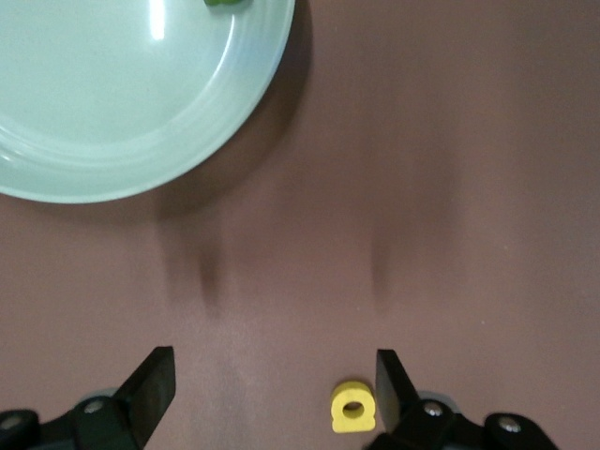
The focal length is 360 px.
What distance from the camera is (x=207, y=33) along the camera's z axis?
0.572ft

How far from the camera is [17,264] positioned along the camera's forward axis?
0.19m

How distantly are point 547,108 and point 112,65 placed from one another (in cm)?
22.4

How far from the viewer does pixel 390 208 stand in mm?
193

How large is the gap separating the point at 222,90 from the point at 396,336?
157 millimetres

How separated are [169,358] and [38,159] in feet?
0.37

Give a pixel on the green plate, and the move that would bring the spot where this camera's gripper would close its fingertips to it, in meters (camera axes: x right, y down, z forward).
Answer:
(112, 112), offset (-0.082, -0.115, 0.012)

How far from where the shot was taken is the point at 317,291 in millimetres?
196

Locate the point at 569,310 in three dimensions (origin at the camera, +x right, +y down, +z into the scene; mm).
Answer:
(151, 48, 203)

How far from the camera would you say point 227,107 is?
6.64 inches

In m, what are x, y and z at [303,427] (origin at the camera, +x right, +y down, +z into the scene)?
(0.001, 0.114, 0.203)

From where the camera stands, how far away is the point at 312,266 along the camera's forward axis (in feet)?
0.64

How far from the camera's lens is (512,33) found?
0.19m

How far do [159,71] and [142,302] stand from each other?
0.387 ft

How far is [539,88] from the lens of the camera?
19.0 centimetres
